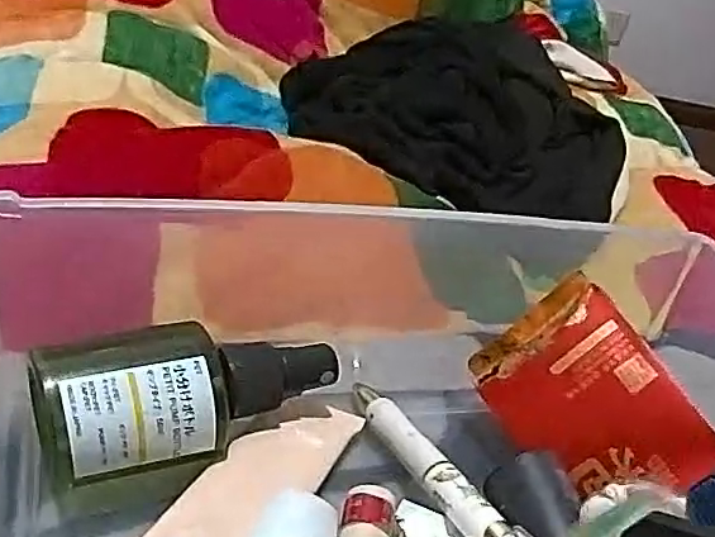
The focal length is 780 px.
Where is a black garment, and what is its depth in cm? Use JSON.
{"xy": [460, 110], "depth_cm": 65.5}
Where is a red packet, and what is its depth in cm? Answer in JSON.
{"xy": [572, 379], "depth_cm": 24.7}
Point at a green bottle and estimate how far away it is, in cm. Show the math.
Position in the image: (136, 413)
Opposite edges: (174, 324), (201, 469)
Size in the image = √((201 - 174)² + (469 - 324)²) = 147 px
True size ≈ 4.1 cm
Distance = focal length × true size / size in the image = 780 × 4.1 / 147 = 21.8 cm
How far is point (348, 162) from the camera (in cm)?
51.9
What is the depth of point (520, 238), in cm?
25.2
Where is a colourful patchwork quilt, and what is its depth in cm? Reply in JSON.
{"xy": [108, 29], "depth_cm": 58.8}
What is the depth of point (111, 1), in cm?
61.5
